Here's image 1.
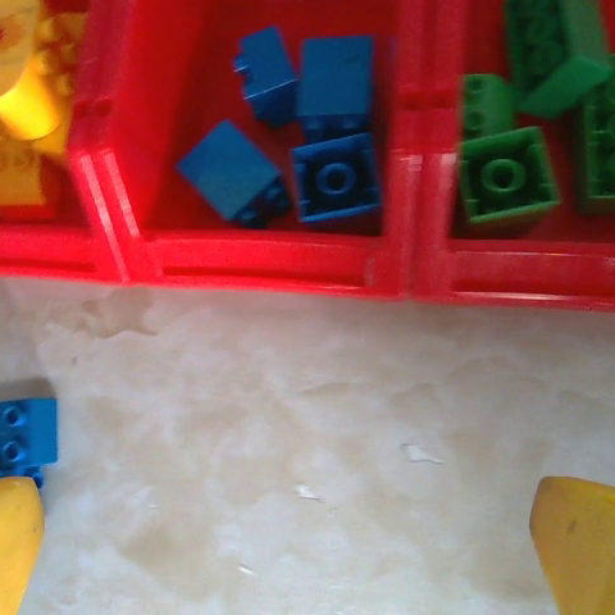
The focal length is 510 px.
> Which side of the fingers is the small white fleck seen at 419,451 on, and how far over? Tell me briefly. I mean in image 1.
It's 5.9 cm to the right.
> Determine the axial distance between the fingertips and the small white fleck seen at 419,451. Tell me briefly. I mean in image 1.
10.3 cm forward.
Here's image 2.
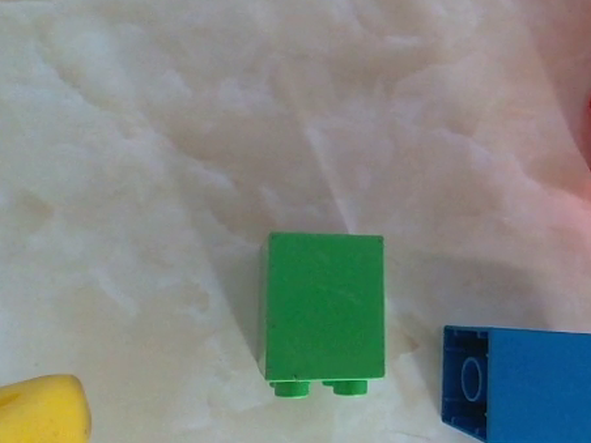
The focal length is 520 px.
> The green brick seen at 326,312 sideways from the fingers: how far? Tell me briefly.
It comes to 0.4 cm to the left.
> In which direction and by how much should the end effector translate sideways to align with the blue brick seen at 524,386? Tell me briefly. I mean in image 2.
That's 5.1 cm to the right.
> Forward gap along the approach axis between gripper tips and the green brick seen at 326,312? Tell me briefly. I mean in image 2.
Looks like 4.1 cm.
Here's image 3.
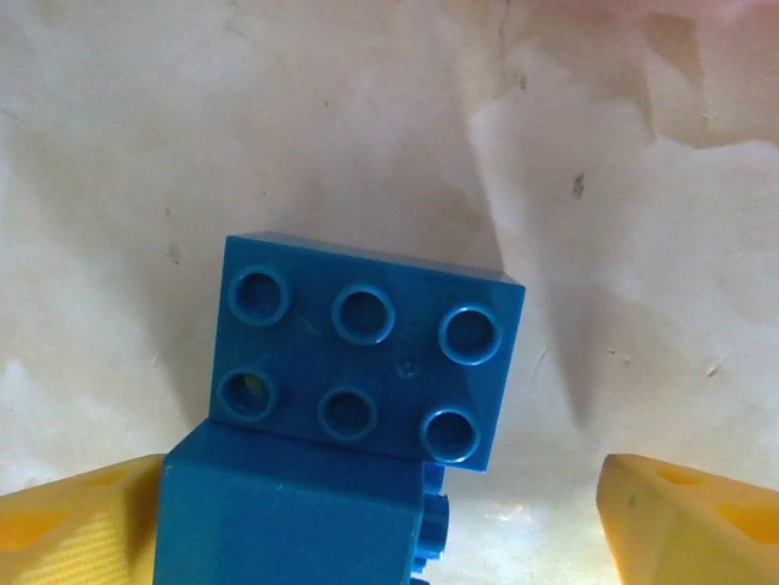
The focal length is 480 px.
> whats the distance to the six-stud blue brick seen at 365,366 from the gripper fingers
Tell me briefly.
Around 3.1 cm to the six-stud blue brick seen at 365,366.
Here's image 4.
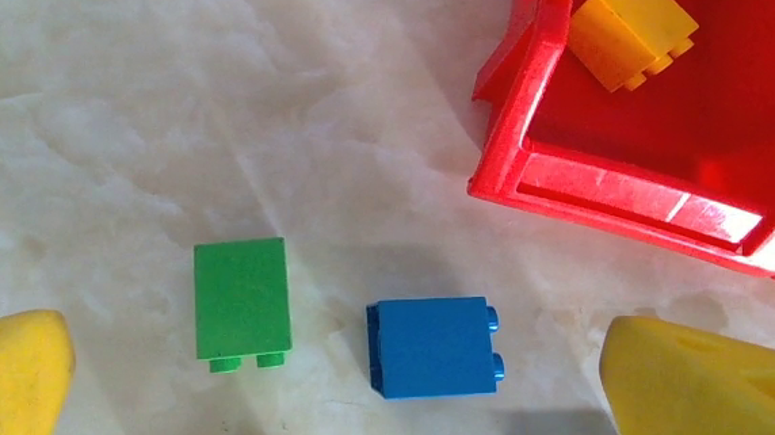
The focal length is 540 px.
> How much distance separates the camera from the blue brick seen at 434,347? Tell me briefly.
It's 18.0 cm away.
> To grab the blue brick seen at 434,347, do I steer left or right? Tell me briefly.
It's right for the blue brick seen at 434,347.
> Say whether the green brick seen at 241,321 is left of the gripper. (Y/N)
Y
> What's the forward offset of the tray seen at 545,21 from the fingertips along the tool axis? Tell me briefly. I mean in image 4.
10.2 cm along the approach axis.
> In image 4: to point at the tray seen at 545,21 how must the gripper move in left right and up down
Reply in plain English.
6.7 cm to the right and 3.3 cm up to line up with the tray seen at 545,21.
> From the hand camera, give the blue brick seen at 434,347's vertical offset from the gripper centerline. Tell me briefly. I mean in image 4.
That's 6.8 cm down, gripper frame.
